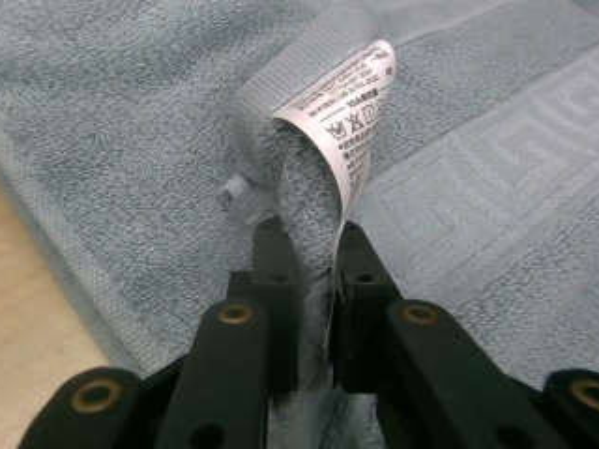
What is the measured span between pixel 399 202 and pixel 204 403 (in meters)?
0.091

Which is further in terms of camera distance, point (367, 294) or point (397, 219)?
point (397, 219)

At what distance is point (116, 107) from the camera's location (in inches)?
4.33

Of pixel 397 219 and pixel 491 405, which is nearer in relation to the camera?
pixel 491 405

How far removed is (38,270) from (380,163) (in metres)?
0.105

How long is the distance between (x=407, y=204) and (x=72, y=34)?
113 millimetres

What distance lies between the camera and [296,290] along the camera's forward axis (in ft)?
0.259

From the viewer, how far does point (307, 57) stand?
0.392ft

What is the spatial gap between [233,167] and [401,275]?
53mm

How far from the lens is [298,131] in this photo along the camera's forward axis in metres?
0.095

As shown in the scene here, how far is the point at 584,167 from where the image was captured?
17.6cm

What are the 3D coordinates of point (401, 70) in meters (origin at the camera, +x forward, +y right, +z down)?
(0.174, 0.042, -0.065)

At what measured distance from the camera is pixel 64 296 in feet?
0.316

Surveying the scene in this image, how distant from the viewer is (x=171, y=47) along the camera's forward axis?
0.425ft

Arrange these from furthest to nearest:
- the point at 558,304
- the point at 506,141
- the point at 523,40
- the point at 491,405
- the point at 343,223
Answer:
the point at 523,40
the point at 506,141
the point at 558,304
the point at 343,223
the point at 491,405

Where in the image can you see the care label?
(347, 116)

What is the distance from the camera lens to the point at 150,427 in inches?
2.33

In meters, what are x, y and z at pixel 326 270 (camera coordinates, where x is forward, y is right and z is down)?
(0.092, 0.006, 0.010)
